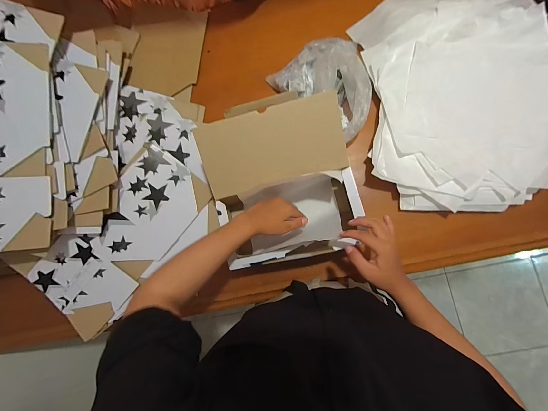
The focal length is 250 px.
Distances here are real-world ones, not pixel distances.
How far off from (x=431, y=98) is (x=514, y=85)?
167 mm

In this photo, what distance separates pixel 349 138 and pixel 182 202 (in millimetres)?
417

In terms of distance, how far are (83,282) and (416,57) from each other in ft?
3.015

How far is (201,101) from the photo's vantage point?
2.121 feet

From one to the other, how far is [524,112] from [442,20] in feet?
0.872

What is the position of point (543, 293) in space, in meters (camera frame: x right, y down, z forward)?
(1.300, 0.425, 1.190)

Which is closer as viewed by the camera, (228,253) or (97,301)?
(228,253)

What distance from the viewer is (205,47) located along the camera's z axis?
66.2 centimetres

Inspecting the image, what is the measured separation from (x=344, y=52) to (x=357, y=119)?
13.3cm

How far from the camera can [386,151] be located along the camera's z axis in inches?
20.99

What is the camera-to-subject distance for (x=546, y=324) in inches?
46.08

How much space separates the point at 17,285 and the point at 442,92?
1244mm

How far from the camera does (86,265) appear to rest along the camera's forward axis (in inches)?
22.69

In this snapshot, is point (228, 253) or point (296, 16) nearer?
point (228, 253)

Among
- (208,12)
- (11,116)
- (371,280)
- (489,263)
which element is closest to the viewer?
(371,280)

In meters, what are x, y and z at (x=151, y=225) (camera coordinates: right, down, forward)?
(-0.291, 0.047, 0.585)

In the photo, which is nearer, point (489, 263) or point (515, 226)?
point (515, 226)

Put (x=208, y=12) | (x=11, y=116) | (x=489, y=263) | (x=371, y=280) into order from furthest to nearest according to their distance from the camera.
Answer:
(x=489, y=263)
(x=208, y=12)
(x=11, y=116)
(x=371, y=280)

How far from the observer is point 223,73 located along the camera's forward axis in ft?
2.219

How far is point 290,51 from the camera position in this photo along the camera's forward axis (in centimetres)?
70.2

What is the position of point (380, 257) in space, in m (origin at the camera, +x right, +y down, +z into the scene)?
(0.164, 0.080, 0.382)

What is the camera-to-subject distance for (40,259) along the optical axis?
56.3 centimetres

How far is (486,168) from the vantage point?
1.673 ft
